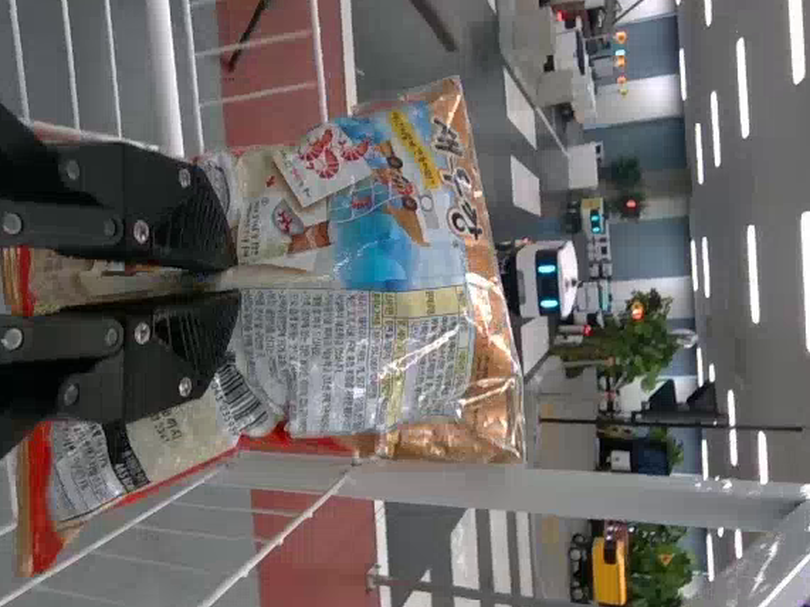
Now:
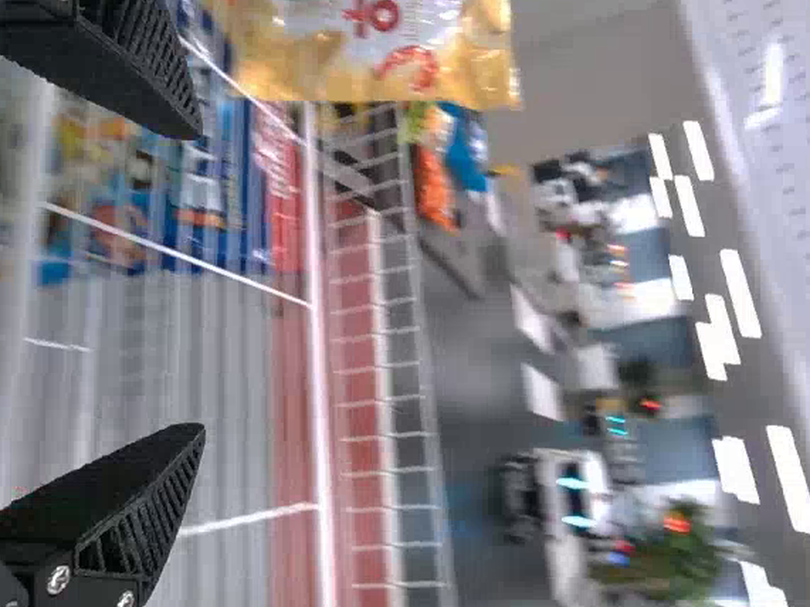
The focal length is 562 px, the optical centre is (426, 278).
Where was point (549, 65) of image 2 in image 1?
out of view
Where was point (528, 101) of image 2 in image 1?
out of view
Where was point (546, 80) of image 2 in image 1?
out of view
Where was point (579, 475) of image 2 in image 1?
[555, 263]
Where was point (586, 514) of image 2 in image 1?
[559, 299]
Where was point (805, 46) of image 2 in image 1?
out of view
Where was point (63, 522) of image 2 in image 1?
on the gripper
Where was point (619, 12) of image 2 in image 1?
out of view
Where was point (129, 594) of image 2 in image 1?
on the gripper
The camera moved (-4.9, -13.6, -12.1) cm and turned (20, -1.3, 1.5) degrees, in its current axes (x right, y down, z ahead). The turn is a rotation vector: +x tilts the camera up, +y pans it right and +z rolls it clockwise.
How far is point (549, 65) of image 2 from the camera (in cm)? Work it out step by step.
Same point in image 1: out of view, so can't triangulate
Estimated depth ≈ 200.5 cm
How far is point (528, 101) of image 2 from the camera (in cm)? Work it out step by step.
Same point in image 1: out of view, so can't triangulate
Estimated depth ≈ 214.8 cm
